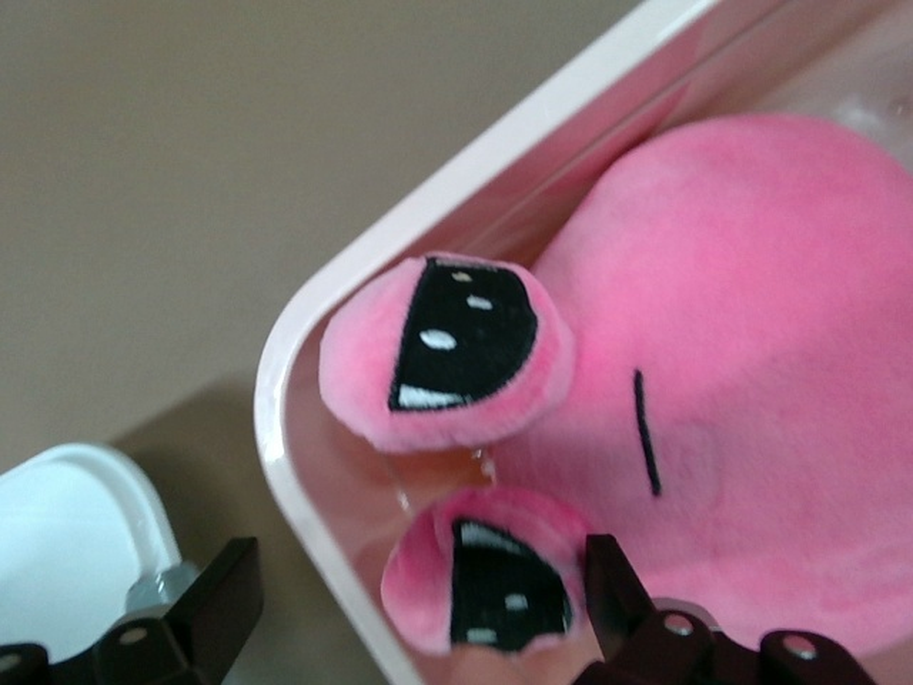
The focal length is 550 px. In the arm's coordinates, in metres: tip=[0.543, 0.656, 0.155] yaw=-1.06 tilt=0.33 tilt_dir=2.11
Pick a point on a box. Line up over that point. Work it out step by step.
Box: at (679, 63)
Where the gripper would land: (423, 545)
Offset right in the image ≈ 0.068 m
Offset up in the image ≈ 0.138 m
Image right, in the arm's axes = (cos(yaw), sin(yaw)) = (cos(-1.06), sin(-1.06)) = (0.489, -0.872)
Image up, in the arm's axes = (-sin(yaw), cos(yaw)) = (0.872, 0.489)
Move = offset right * image right + offset up * image up = 0.068 * (0.489, -0.872) + 0.138 * (0.872, 0.489) = (0.154, 0.008) m
Goal = tip + move = (0.543, 0.656) + (0.154, 0.008) = (0.697, 0.664) m
Distance to move = sqrt(0.154^2 + 0.008^2) = 0.154 m
Lined up before the move (within 0.02 m)? 0.154 >= 0.02, so no
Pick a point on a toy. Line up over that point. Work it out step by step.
Toy: at (686, 388)
Where the gripper would land: (423, 545)
Offset right in the image ≈ 0.074 m
Offset up in the image ≈ 0.042 m
Image right, in the arm's axes = (cos(yaw), sin(yaw)) = (cos(-1.06), sin(-1.06)) = (0.489, -0.872)
Image up, in the arm's axes = (-sin(yaw), cos(yaw)) = (0.872, 0.489)
Move = offset right * image right + offset up * image up = 0.074 * (0.489, -0.872) + 0.042 * (0.872, 0.489) = (0.073, -0.044) m
Goal = tip + move = (0.543, 0.656) + (0.073, -0.044) = (0.616, 0.612) m
Distance to move = sqrt(0.073^2 + (-0.044)^2) = 0.085 m
Lined up before the move (within 0.02 m)? 0.085 >= 0.02, so no
